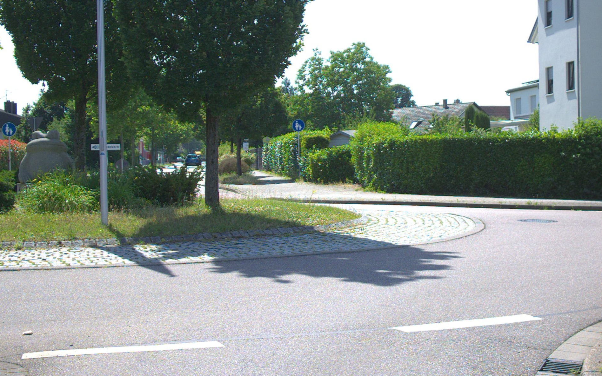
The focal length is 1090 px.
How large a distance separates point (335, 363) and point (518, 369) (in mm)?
1352

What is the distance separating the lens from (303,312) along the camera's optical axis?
10.3m

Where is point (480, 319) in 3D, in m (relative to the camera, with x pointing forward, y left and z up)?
(10.09, -1.66, -1.21)

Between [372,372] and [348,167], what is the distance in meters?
40.7

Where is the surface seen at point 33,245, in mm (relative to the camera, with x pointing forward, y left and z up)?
(15527, 3819, -819)

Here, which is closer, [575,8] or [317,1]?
[317,1]

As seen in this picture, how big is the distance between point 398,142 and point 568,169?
6.85m

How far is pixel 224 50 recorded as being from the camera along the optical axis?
1799 cm

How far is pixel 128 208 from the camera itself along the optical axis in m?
19.6

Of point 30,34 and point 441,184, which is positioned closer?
point 30,34

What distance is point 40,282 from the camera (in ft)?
40.7

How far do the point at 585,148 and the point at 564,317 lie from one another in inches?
971

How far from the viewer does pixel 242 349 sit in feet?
28.0

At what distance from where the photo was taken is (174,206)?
20358 millimetres

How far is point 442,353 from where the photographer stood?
8463 millimetres

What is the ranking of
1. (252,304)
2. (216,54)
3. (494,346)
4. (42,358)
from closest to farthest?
(42,358)
(494,346)
(252,304)
(216,54)

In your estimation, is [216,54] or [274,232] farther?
[216,54]

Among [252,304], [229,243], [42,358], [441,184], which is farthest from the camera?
[441,184]

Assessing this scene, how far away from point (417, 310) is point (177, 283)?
10.1 feet

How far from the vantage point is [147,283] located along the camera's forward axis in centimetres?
1219

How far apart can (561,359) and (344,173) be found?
1572 inches

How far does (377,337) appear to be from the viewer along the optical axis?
917 centimetres

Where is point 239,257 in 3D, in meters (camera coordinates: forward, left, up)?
(14.49, 0.82, -0.93)
